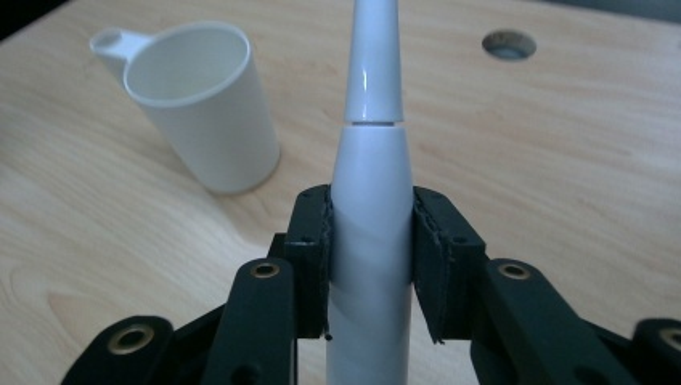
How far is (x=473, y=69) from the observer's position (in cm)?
32.0

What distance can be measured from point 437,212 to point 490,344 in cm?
3.3

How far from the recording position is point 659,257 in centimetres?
21.2

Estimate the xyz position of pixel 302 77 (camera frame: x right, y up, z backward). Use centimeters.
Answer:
(-3.5, 11.2, -33.6)

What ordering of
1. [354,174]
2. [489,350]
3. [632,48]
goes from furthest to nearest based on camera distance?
[632,48] > [354,174] > [489,350]

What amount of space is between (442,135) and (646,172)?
0.468 ft

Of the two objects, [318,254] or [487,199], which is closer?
[318,254]

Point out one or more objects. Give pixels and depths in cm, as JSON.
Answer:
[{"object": "cup", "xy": [199, 113], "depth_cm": 19.6}]

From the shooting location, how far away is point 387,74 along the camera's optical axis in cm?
8.9

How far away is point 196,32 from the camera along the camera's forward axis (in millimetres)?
220

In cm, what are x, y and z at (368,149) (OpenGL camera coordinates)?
(0.8, 1.1, -8.9)

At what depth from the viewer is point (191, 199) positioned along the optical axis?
0.882 feet

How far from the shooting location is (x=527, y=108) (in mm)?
289

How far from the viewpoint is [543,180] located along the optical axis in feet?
0.817

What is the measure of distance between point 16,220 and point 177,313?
0.557ft

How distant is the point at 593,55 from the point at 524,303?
1.170ft

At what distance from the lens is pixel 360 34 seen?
0.295ft

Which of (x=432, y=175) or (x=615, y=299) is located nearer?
(x=615, y=299)
